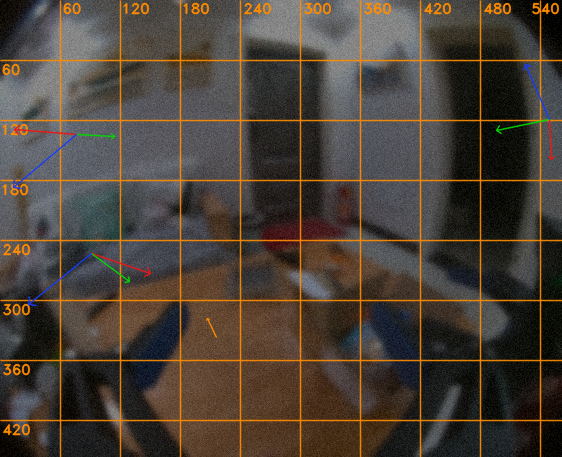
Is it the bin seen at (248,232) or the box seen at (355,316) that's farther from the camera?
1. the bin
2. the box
1
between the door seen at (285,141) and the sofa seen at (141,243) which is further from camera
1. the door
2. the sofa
1
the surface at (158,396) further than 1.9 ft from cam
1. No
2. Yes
1
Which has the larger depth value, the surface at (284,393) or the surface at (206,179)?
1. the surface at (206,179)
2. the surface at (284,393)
1
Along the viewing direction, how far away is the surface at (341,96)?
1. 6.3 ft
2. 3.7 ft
1
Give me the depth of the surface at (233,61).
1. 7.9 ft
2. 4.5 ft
2
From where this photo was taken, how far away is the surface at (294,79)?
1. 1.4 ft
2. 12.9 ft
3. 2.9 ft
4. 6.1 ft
4
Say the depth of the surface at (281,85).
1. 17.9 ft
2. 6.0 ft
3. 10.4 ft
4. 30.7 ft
2
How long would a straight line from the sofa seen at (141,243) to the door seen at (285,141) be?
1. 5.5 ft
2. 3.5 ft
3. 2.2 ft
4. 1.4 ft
1
